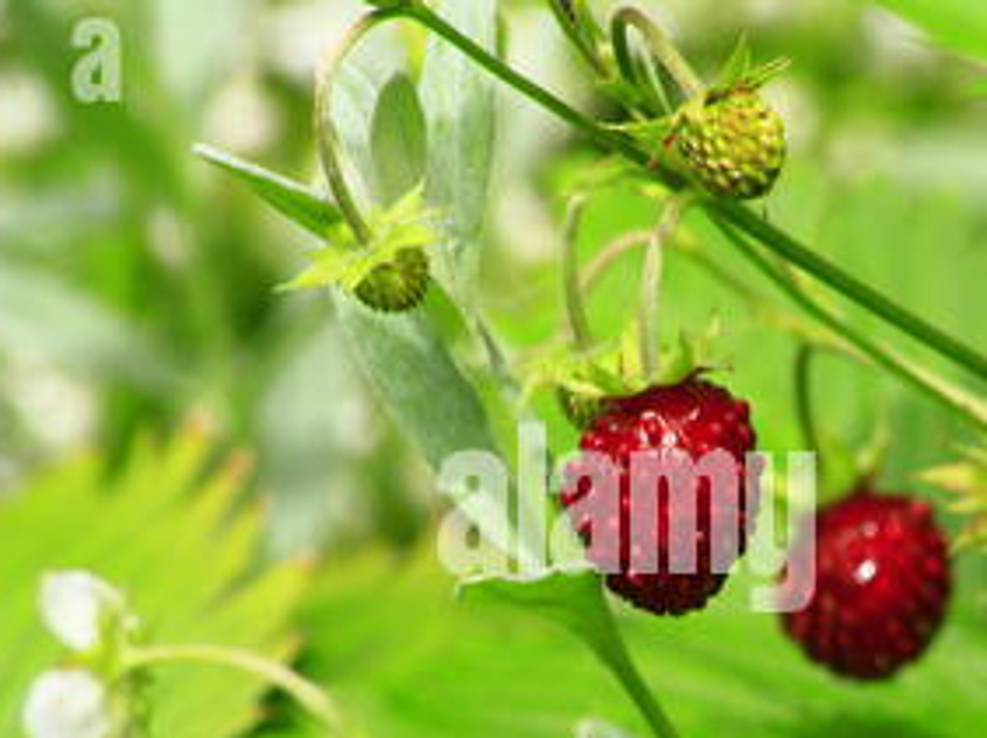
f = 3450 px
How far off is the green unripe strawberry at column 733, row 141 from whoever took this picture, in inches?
The depth is 9 inches.
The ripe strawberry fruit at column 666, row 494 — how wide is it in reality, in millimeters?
About 13 millimeters, judging by the image.
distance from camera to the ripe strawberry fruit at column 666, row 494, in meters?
The depth is 0.23 meters.
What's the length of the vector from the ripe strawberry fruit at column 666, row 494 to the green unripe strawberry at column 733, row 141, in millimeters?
The distance is about 26 millimeters.
